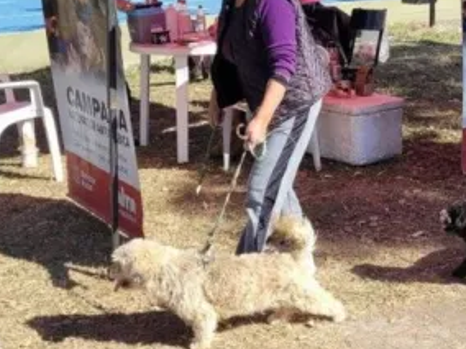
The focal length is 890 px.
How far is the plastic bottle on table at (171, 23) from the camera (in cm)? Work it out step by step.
Edge pixels: (170, 4), (173, 42)
Physical span ≈ 30.4 cm
Apparent span = √((173 − 170)² + (42 − 4)²) = 38 px
Distance from the camera = focal length × physical span / apparent span = 890 × 30.4 / 38 = 712.0 cm
